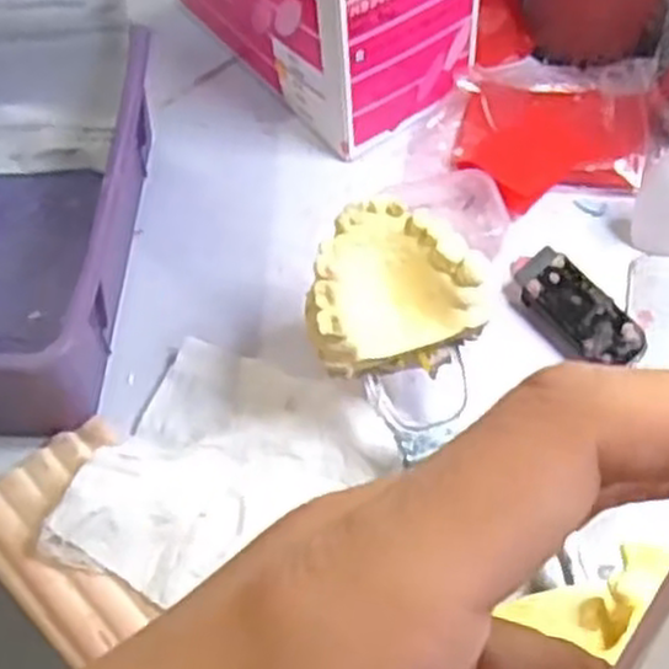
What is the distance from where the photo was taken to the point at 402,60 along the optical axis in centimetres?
42.3

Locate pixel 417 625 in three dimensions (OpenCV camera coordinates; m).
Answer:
(0.010, 0.034, 0.104)

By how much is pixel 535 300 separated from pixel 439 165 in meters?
0.099

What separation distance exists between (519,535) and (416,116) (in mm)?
366

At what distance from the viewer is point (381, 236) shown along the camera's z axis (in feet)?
1.080

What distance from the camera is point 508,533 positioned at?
0.350ft

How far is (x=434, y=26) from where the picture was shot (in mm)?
420

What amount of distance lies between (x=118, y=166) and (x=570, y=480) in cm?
29.0

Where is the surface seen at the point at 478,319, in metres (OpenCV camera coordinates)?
(0.051, -0.005, 0.320)

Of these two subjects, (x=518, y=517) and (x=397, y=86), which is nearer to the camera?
(x=518, y=517)

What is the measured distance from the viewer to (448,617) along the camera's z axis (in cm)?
10.5

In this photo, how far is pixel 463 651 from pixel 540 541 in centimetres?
1.6

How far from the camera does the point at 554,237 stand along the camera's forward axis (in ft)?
1.343

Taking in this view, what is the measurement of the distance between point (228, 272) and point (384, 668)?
324 millimetres

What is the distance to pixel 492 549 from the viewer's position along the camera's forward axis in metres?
0.106

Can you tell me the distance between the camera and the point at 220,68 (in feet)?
1.623

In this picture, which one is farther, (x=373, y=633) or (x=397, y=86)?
(x=397, y=86)

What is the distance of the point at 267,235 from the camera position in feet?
1.392

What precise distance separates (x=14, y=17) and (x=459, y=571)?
0.390m

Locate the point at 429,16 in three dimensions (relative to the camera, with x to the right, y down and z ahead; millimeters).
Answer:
(43, -138, 413)
